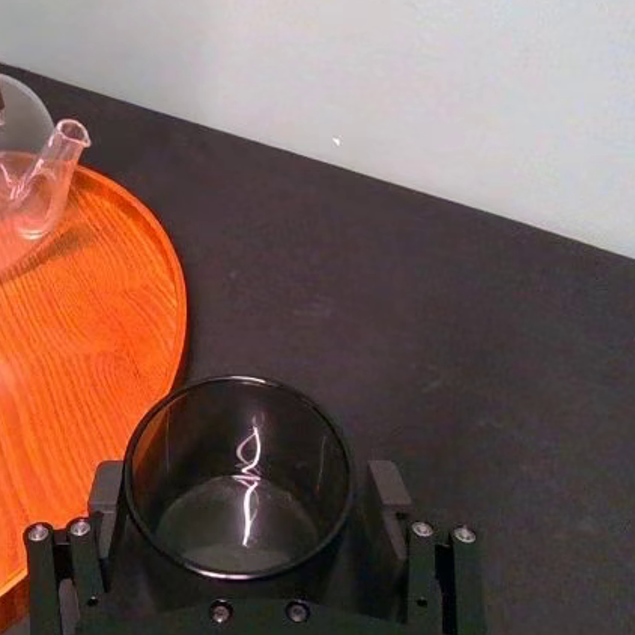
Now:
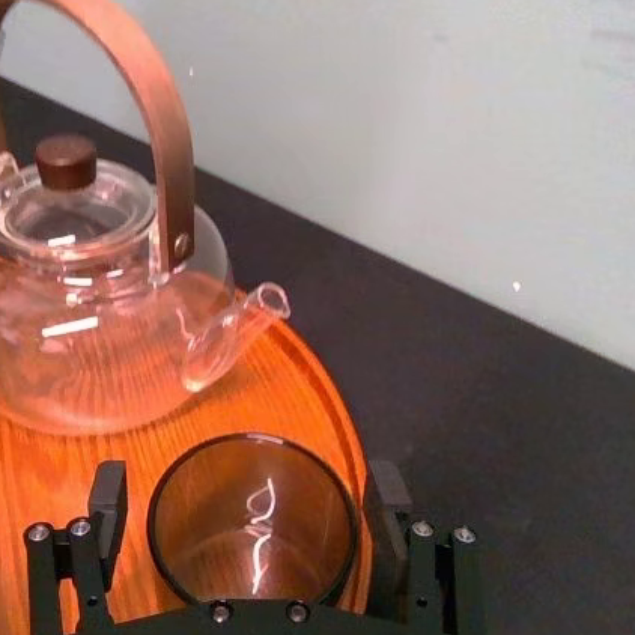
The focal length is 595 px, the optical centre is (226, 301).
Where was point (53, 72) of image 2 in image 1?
out of view
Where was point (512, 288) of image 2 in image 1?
[333, 143]
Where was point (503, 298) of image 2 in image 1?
[327, 154]
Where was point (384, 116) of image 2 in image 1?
out of view
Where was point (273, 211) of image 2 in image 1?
[122, 108]
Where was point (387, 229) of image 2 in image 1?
[224, 108]
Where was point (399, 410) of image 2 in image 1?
[228, 246]
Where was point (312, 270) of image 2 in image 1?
[156, 150]
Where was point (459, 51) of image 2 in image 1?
out of view
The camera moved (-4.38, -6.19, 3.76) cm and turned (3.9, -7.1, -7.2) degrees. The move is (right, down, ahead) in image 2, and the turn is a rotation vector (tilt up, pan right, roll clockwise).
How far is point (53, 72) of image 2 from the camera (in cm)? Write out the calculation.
Same point in image 1: out of view, so can't triangulate
Depth ≈ 64.8 cm
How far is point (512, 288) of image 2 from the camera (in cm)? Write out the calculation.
Same point in image 1: (333, 143)
Lens distortion: small
Without the rotation = (333, 143) rotated by (-3.9, 7.1, 7.2) degrees = (426, 201)
Disparity in y = 201 − 288 = -87 px
Pixels from centre = 201 − 301 = -100 px
Depth = (focal length × move down − pixels from centre × move ahead) ÷ disparity = (595 × (-6.19) − (-100) × 3.76) ÷ (-87) = (-3683.05 − (-376)) ÷ (-87) = -3307.05 ÷ (-87) = 38.0 cm
